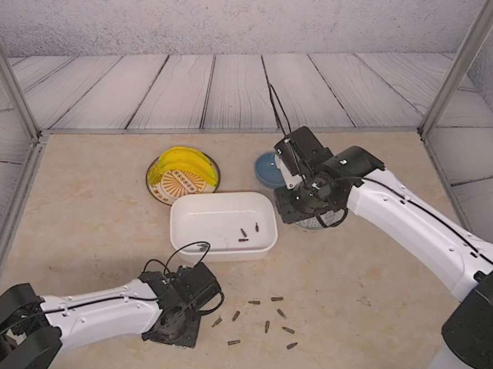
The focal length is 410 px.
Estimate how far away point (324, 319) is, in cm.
88.0
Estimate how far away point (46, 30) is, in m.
1.025
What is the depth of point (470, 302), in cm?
44.1
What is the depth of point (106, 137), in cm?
123.8
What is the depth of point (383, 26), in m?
1.017
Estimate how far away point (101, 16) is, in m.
0.995
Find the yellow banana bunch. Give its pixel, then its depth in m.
(178, 158), 1.093 m
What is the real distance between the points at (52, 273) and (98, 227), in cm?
14.9
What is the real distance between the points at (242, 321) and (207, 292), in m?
0.216
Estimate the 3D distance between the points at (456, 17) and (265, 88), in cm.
48.7
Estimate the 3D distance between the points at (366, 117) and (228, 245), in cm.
59.5
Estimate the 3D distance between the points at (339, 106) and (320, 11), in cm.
31.6
